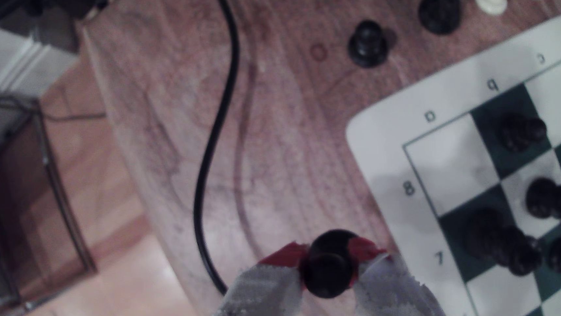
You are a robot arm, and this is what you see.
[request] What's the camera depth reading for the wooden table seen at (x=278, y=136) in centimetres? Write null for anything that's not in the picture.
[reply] Estimated at 18.6 centimetres.
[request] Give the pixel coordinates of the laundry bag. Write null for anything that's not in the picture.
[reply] null
